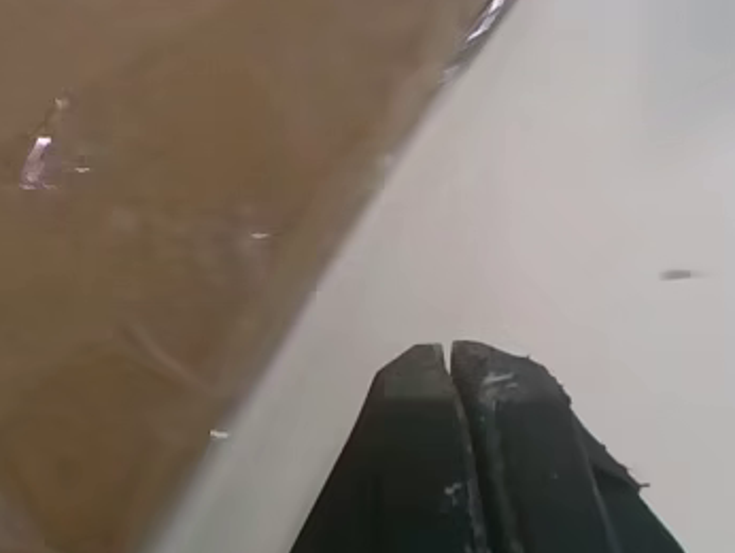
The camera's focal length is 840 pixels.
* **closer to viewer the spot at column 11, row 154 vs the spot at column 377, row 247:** The spot at column 11, row 154.
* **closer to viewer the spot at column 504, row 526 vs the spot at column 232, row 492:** The spot at column 504, row 526.
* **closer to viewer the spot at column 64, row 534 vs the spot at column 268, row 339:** The spot at column 64, row 534.
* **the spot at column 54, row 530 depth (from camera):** 0.095 m.
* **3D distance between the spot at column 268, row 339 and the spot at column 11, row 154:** 0.051 m.
